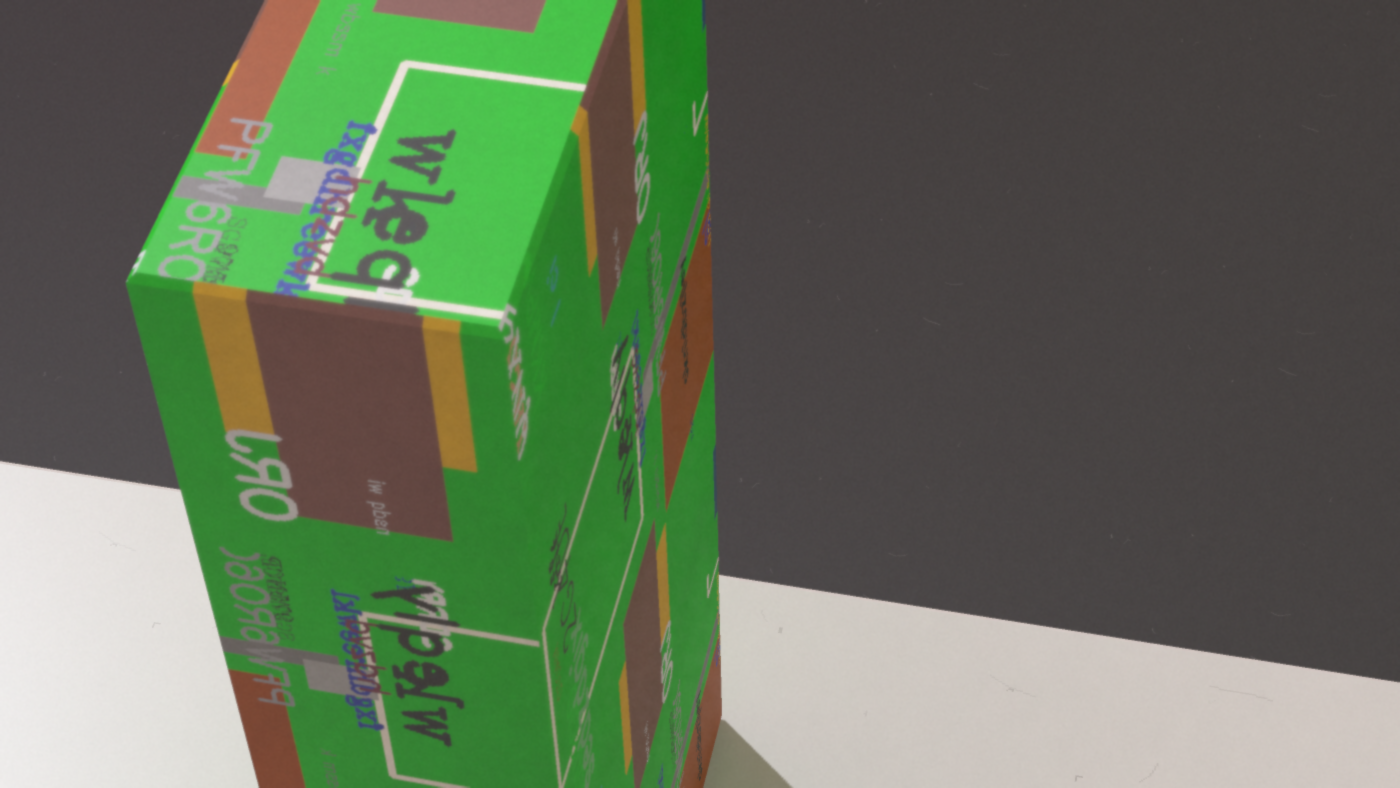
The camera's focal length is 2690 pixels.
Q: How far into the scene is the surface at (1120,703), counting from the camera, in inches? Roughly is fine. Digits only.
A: 17
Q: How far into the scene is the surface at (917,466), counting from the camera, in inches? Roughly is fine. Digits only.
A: 53
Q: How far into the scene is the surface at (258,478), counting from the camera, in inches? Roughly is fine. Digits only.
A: 11
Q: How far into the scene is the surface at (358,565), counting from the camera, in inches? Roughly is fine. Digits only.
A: 11
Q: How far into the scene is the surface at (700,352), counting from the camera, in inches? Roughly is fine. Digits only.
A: 14
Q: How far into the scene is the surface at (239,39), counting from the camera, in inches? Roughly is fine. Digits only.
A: 62
